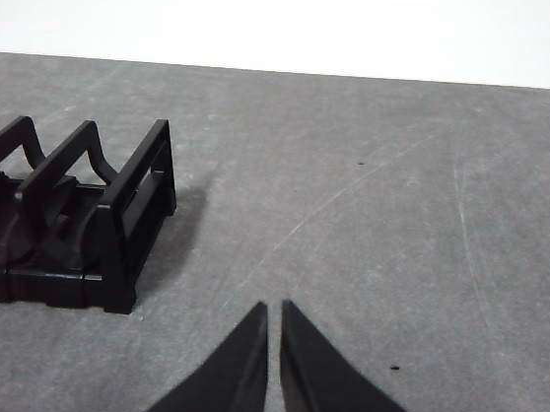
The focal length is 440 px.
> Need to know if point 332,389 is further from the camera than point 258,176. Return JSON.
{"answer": false}
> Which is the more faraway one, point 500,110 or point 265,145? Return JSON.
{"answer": "point 500,110"}
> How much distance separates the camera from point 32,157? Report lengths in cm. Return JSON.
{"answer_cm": 33.0}
